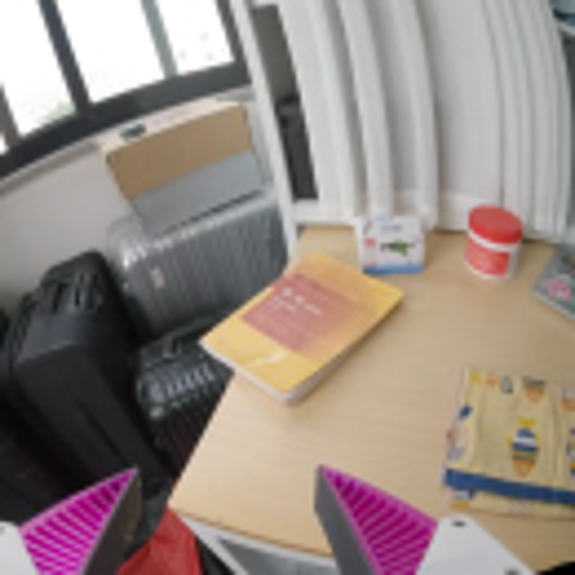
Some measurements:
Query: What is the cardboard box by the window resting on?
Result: The cardboard box is resting on top of a silver-grey suitcase.
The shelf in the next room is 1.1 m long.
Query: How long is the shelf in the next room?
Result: The shelf in the next room is 1.1 m long.
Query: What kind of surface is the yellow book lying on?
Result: A light wooden table
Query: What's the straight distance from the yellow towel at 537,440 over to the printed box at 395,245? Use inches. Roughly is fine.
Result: around 14in
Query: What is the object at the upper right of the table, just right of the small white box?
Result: It is a red and white container with a red lid.
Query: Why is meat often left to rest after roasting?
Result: Resting lets the juices settle back through the meat so that fewer run out when it is cut.
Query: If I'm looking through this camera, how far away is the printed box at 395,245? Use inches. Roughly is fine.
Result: around 22in
